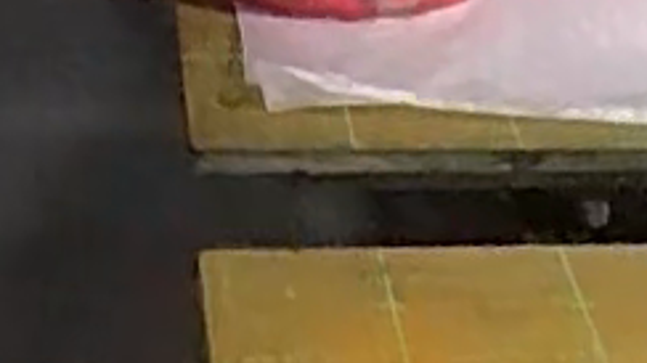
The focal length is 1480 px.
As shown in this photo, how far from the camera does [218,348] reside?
2.468ft

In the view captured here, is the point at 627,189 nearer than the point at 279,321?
No

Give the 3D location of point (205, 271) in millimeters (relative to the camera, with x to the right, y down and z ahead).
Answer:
(-63, 48, 795)

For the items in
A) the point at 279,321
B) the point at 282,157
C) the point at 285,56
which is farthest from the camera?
the point at 285,56

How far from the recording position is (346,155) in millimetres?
899

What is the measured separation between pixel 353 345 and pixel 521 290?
0.345 ft

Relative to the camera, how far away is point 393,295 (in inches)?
31.44

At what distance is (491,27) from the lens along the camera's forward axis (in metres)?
1.004

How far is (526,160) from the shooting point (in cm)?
91.4

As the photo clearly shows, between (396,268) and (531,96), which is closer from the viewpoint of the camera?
(396,268)

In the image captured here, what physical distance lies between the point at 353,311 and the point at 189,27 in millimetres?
289

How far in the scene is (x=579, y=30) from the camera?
1.016m

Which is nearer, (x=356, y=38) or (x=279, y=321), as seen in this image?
(x=279, y=321)

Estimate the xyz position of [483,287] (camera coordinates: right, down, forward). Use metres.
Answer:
(0.086, 0.057, 0.811)

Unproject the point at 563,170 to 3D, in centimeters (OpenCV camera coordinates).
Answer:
(14.6, -0.7, 92.2)

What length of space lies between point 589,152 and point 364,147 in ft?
0.454

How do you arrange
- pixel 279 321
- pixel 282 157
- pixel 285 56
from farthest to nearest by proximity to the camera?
pixel 285 56 → pixel 282 157 → pixel 279 321

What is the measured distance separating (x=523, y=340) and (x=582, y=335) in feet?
0.103

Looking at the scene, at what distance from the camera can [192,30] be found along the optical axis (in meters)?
0.987

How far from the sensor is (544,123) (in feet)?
3.058

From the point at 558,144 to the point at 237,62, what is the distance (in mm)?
211

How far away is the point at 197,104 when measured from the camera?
3.053 ft

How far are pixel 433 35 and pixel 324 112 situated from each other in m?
0.118
